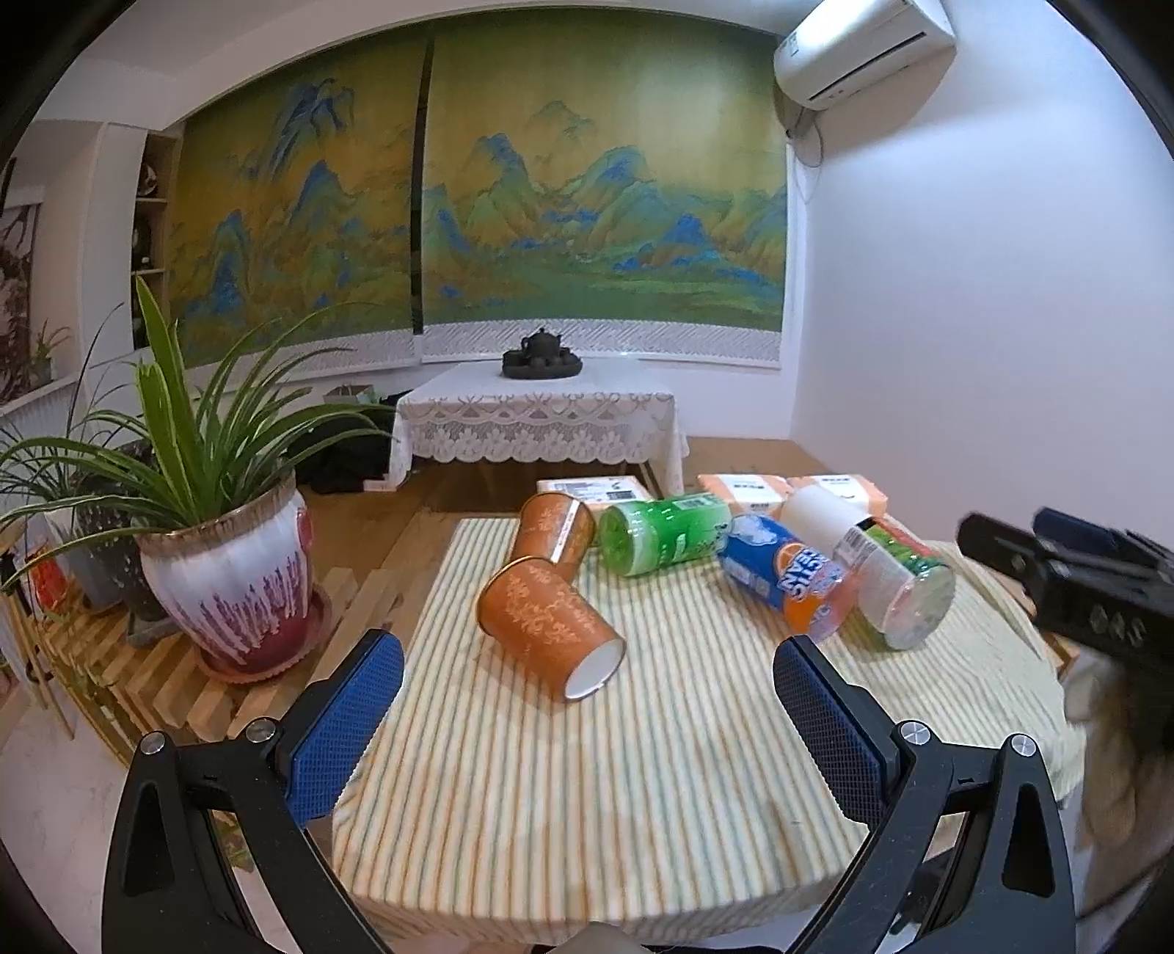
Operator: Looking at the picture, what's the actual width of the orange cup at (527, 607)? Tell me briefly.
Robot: Something like 0.058 m.
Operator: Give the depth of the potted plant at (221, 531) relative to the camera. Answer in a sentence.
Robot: That's 0.225 m.
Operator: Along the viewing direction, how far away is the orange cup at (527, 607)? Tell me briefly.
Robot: Close to 0.282 m.
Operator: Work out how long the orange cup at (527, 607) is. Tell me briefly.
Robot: About 0.103 m, I think.
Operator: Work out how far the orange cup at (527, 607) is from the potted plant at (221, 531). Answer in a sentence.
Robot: The distance is about 0.216 m.
